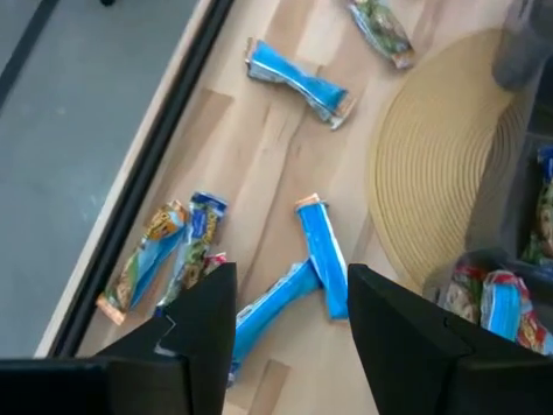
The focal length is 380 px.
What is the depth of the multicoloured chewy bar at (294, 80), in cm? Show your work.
Physical span: about 13.2 cm
Edge pixels: (246, 50), (347, 114)
Span in the image = sqrt((347 - 246)^2 + (114 - 50)^2) = 120 px
Depth = focal length * physical span / span in the image = 380 * 13.2 / 120 = 41.8 cm
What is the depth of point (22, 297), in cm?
127.8
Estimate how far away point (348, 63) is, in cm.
42.6
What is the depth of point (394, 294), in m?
0.084
